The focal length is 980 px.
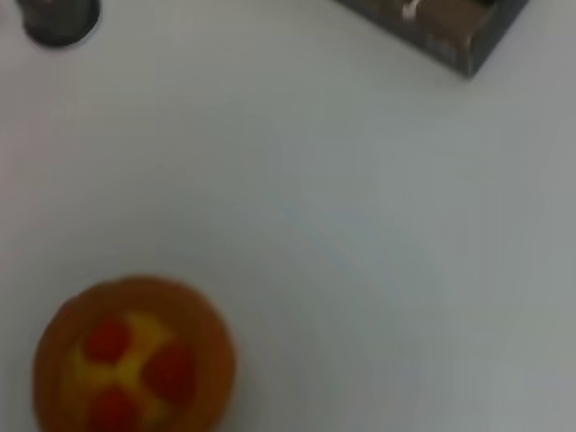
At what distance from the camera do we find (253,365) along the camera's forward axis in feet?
1.187

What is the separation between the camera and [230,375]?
13.50 inches

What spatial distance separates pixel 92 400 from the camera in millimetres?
332

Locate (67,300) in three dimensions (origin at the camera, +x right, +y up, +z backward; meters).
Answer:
(-0.085, -0.033, -0.390)

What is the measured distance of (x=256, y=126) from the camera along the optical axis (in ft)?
1.322

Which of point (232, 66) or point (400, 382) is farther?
point (232, 66)

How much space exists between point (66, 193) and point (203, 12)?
0.097m

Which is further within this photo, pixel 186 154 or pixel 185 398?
pixel 186 154

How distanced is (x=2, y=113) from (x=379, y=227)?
171 mm

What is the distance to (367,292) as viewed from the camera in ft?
1.195

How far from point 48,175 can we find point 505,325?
195mm

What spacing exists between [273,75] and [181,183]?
0.059 m

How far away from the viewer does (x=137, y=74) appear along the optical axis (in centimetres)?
42.5

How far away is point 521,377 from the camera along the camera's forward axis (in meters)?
0.340

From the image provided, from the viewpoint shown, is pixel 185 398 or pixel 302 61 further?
pixel 302 61

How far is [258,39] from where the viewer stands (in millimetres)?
419

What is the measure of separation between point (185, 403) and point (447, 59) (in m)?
0.167

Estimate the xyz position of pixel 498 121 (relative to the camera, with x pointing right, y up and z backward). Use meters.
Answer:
(0.082, 0.037, -0.382)

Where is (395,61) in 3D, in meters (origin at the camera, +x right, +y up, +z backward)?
(0.044, 0.063, -0.401)

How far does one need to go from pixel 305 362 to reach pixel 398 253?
5.4cm

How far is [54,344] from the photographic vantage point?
1.130 feet
